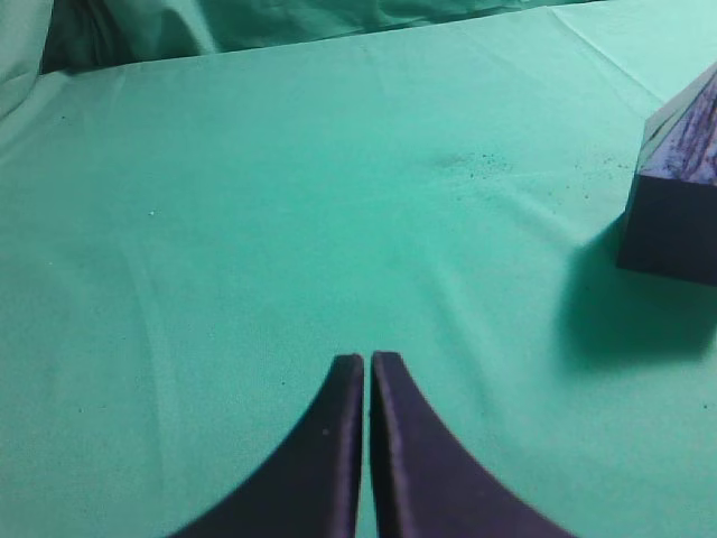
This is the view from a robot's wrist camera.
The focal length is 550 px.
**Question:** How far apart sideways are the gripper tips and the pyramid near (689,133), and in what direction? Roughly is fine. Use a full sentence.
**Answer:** The left-right offset of the pyramid near (689,133) with respect to the end effector is 172 mm right.

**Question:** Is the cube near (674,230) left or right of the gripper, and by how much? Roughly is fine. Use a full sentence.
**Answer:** To be in line with the cube near (674,230), the fingertips should slide 165 mm right.

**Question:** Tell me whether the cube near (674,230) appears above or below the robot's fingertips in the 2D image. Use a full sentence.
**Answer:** The cube near (674,230) appears above the robot's fingertips in the 2D image.

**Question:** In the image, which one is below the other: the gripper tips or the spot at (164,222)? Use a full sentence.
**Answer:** In the image, the gripper tips are below the spot at (164,222).

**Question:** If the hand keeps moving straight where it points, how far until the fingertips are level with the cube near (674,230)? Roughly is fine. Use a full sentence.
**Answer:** Only counting the approach direction, the cube near (674,230) is forward of the fingertip plane by 180 mm.

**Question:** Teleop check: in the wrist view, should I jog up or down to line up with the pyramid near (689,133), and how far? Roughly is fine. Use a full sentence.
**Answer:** On the wrist cam picture, the pyramid near (689,133) is away from where the fingers aim, vertically, by 25 mm up.

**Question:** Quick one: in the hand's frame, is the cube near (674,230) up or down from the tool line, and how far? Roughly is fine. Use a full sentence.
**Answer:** For the arm to point straight at the cube near (674,230), its up/down shift in gripper coordinates is 23 mm down.

